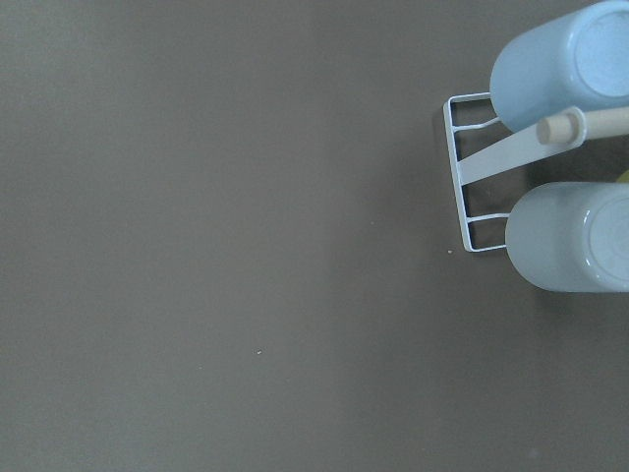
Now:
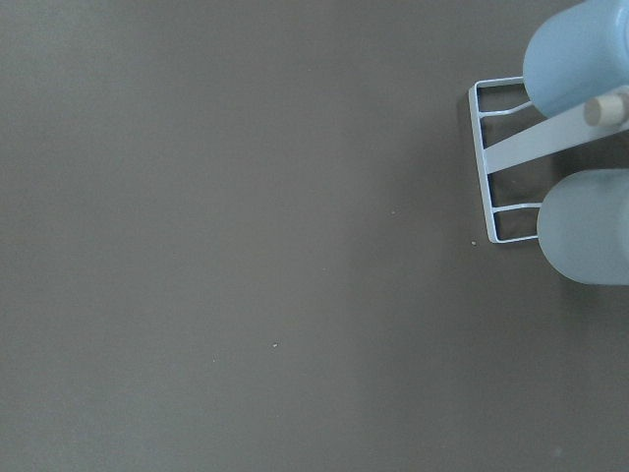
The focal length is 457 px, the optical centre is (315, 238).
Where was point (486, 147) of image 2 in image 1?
[459, 159]
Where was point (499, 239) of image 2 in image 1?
[474, 248]
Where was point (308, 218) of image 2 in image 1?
[290, 229]
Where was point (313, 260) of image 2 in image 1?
[295, 269]
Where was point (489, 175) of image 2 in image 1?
[464, 186]
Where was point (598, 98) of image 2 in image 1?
[548, 118]
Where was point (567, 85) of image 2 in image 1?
[528, 103]
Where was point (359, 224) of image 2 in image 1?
[339, 234]
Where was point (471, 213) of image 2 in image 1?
[447, 223]
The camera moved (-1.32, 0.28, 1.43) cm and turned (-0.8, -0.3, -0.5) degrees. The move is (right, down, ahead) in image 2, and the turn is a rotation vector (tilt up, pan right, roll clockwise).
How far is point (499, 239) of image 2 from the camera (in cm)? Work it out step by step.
In image 1: (474, 248)
Lens distortion: small
Without the rotation = (474, 248) rotated by (0.8, 0.3, 0.5) degrees = (477, 243)
Disparity in x = 477 - 499 = -22 px
Pixels from centre = 477 - 315 = 162 px
Depth = (focal length * move right - pixels from centre * move ahead) / disparity = (457 * (-1.32) - 162 * 1.43) / (-22) = (-603.24 - 231.66) / (-22) = -834.9 / (-22) = 37.9 cm
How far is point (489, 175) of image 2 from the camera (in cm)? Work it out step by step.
In image 1: (464, 186)
Lens distortion: small
Without the rotation = (464, 186) rotated by (0.8, 0.3, 0.5) degrees = (467, 181)
Disparity in x = 467 - 489 = -22 px
Pixels from centre = 467 - 315 = 152 px
Depth = (focal length * move right - pixels from centre * move ahead) / disparity = (457 * (-1.32) - 152 * 1.43) / (-22) = (-603.24 - 217.36) / (-22) = -820.6 / (-22) = 37.3 cm
